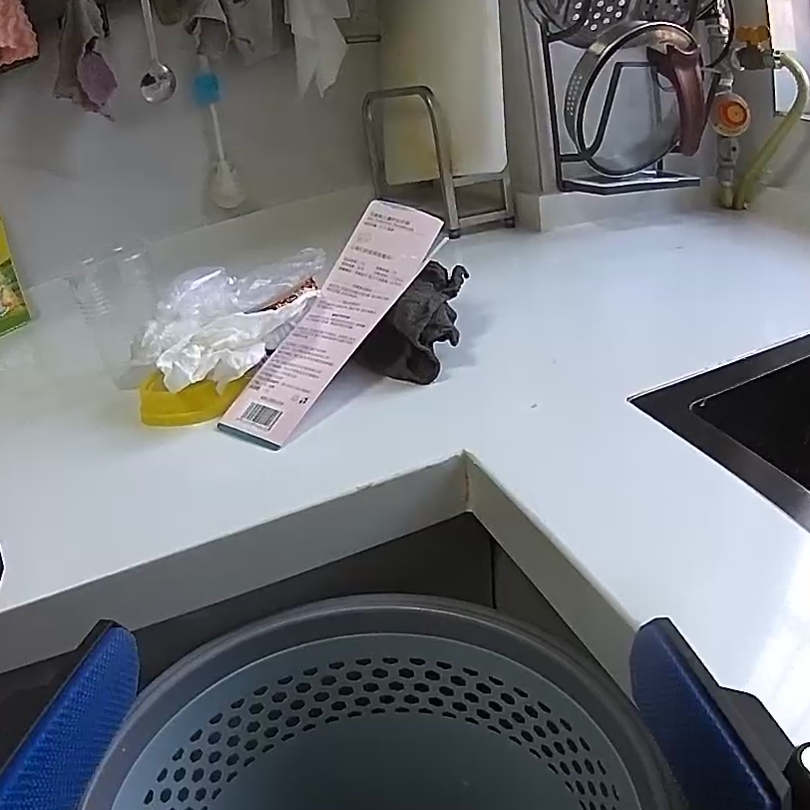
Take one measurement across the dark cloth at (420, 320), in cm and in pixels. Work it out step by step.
Physical size ≈ 3.9 cm
Edges: (397, 301), (447, 342)
Size in pixels = √((447 - 397)² + (342 - 301)²) = 65 px
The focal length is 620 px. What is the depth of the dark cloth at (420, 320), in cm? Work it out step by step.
Distance from the camera = focal length × physical size / size in pixels = 620 × 3.9 / 65 = 37.2 cm
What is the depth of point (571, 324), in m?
0.397
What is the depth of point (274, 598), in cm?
30.1
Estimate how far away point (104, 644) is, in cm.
10.0
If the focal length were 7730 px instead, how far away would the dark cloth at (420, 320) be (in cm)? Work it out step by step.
Distance from the camera = focal length × physical size / size in pixels = 7730 × 3.9 / 65 = 463.8 cm
